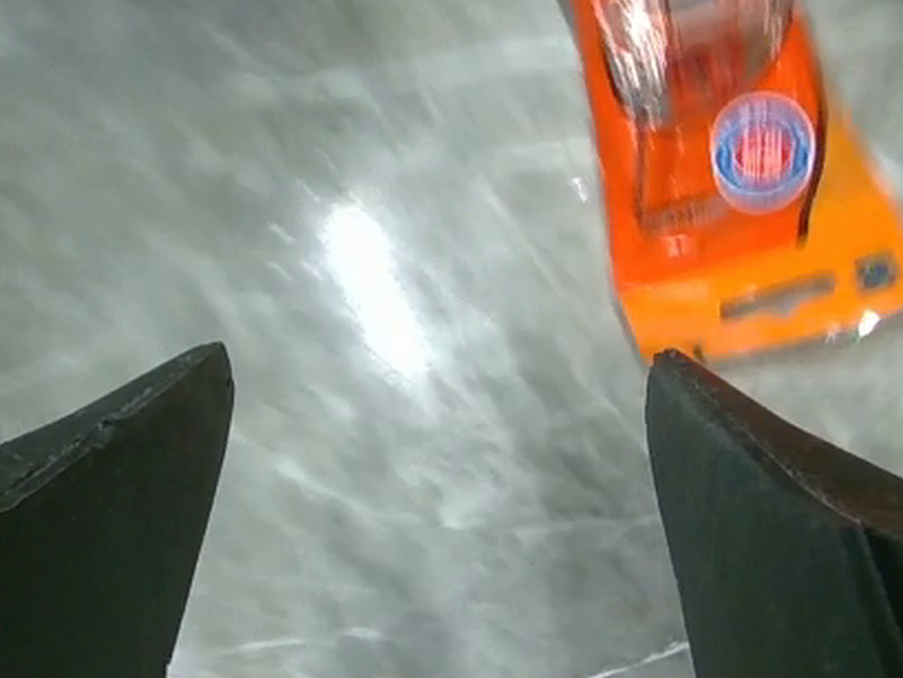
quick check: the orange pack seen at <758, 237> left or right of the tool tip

right

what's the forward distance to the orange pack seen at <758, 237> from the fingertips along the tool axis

0.061 m

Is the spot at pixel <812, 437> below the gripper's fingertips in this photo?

yes

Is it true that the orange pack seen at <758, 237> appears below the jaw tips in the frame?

no

